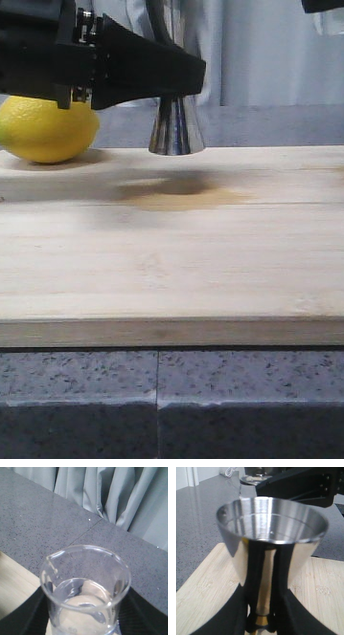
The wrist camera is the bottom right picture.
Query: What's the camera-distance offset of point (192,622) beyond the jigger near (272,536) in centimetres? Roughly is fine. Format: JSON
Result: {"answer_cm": 10}
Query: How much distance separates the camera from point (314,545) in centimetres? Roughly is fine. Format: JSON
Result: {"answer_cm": 7}
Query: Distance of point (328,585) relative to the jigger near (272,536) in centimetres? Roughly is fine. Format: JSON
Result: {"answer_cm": 20}
